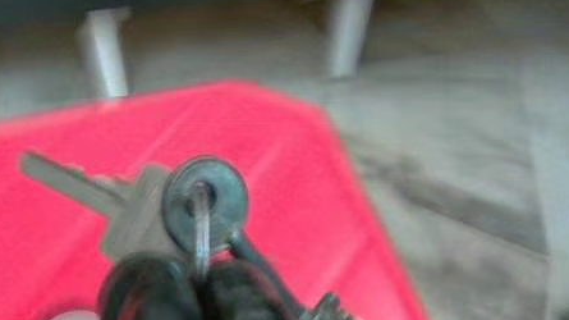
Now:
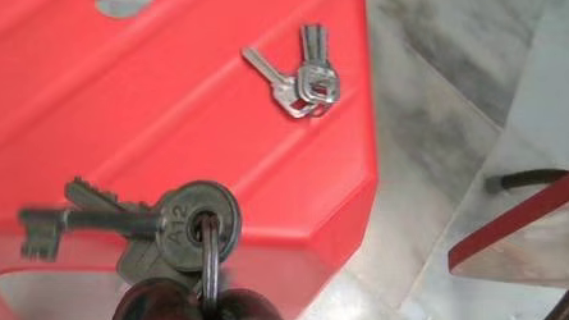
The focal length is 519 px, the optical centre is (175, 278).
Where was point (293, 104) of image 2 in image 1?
out of view
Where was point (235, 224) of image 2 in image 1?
moved
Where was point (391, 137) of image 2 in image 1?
[431, 300]
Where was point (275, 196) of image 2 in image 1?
out of view
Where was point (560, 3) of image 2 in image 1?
[540, 123]
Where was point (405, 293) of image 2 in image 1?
out of view
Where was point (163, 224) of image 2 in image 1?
moved
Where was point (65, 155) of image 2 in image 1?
out of view
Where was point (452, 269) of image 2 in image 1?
out of view
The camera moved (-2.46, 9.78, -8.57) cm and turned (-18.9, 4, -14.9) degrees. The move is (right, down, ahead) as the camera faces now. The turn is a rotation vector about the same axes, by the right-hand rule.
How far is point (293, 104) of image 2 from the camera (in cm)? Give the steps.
Same point in image 1: out of view, so can't triangulate
Estimated depth ≈ 26.8 cm
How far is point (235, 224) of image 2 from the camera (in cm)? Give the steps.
Same point in image 1: it moved, so can't triangulate
Estimated depth ≈ 10.3 cm
